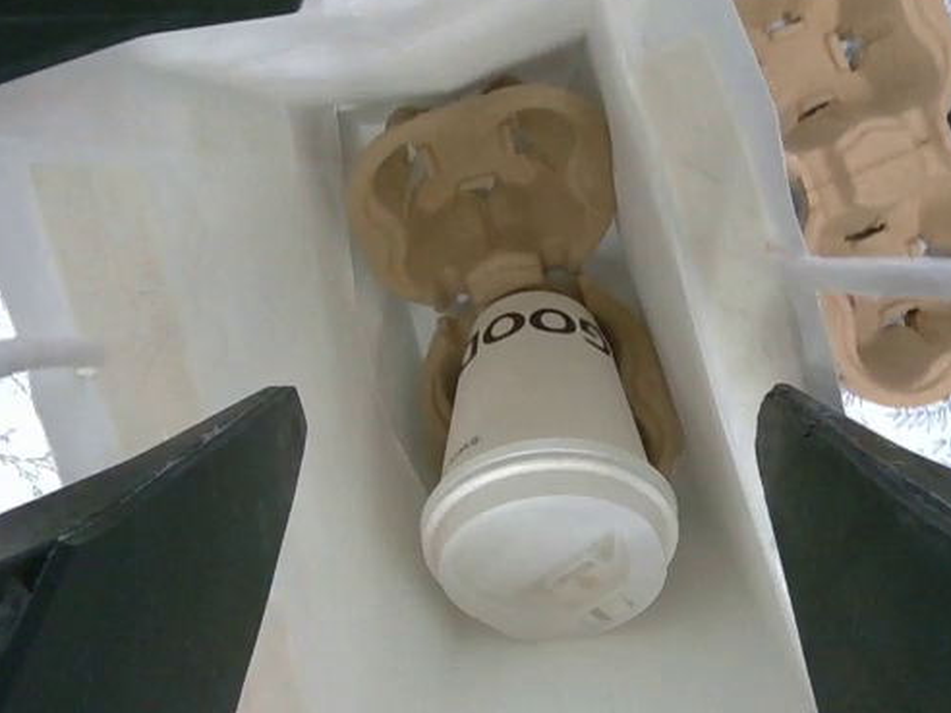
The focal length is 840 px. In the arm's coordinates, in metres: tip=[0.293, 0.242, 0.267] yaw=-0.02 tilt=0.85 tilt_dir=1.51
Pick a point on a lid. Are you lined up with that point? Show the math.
Lid: at (575, 493)
Spot straight below the gripper: (512, 313)
Gap right in the picture ≈ 0.017 m
Gap up in the picture ≈ -0.045 m
Picture right, in the arm's axes = (cos(yaw), sin(yaw)) = (cos(-0.02), sin(-0.02)) = (1.000, -0.020)
Picture up, in the arm's axes = (-sin(yaw), cos(yaw)) = (0.020, 1.000)
Move = gap right · picture right + gap up · picture up = 0.017 · (1.000, -0.020) + (-0.045) · (0.020, 1.000) = (0.016, -0.045) m
Target = tip + move = (0.293, 0.242) + (0.016, -0.045) = (0.309, 0.197) m
Length of the move = √(0.016² + (-0.045)²) = 0.048 m
Lined up (within 0.02 m)? 0.048 ≥ 0.02, so no
